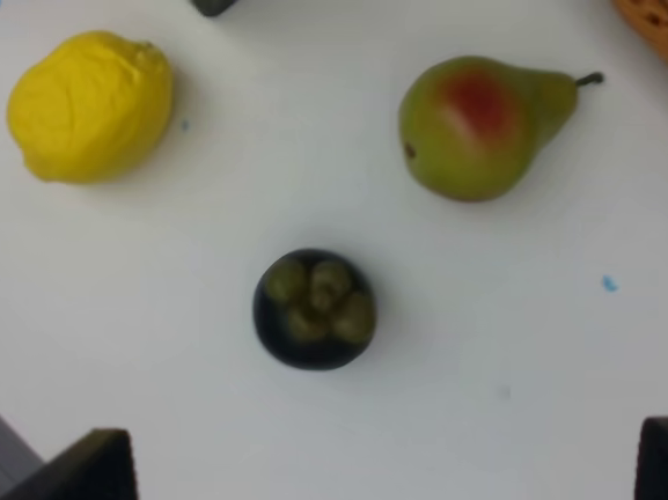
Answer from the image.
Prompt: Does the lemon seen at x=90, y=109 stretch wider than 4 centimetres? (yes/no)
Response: yes

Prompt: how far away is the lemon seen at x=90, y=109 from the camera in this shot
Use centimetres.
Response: 32.5 centimetres, roughly.

